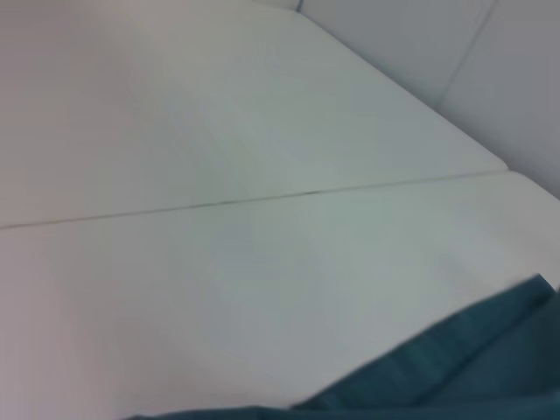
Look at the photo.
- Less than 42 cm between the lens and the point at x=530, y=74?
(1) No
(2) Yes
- 1
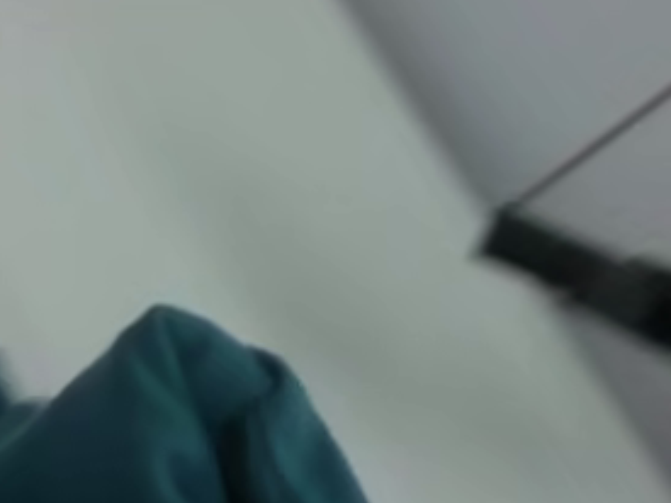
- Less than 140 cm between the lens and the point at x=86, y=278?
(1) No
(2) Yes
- 2
